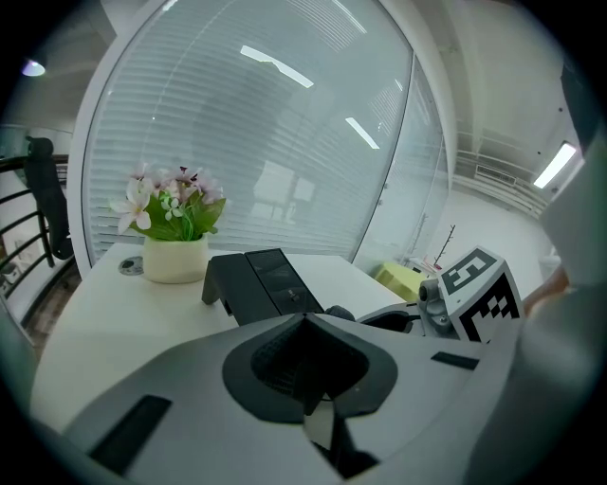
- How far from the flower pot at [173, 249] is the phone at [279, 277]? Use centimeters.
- approx 17.7 cm
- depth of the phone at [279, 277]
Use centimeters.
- Roughly 19.2 cm from the viewpoint.
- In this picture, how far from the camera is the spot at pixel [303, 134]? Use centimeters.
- Roughly 37.4 cm.
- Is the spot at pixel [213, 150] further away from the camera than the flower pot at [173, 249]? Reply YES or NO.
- YES
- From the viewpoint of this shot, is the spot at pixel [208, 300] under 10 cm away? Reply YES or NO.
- NO
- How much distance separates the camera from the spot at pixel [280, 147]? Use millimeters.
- The camera is 358 mm from the spot at pixel [280, 147].
